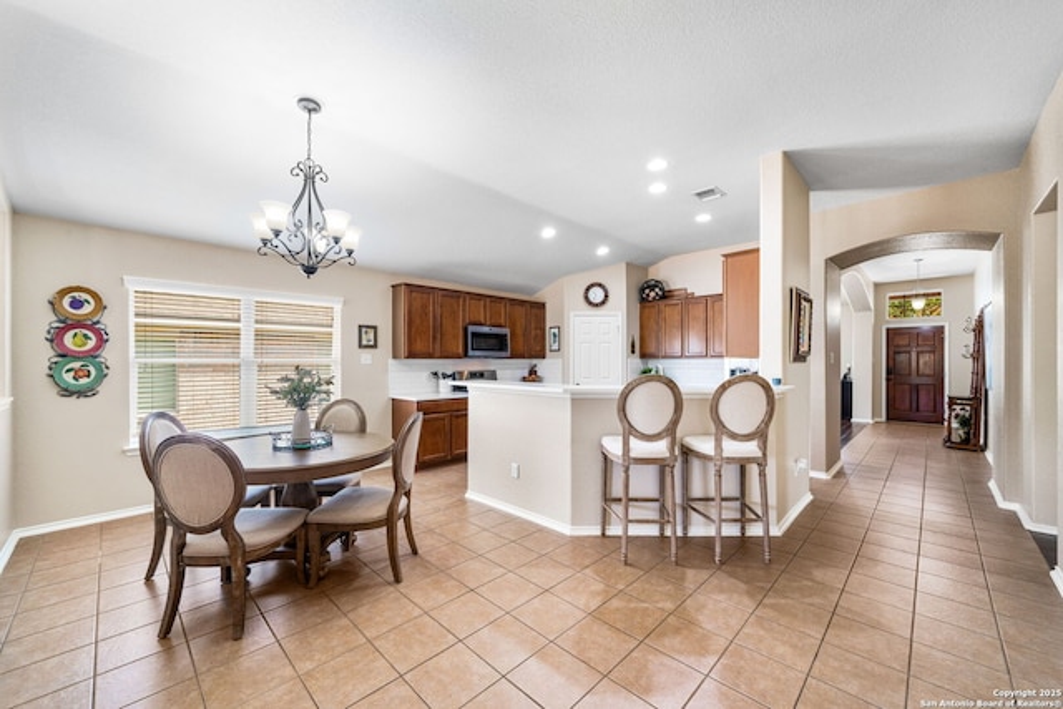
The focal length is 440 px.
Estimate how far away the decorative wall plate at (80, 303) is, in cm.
338.9
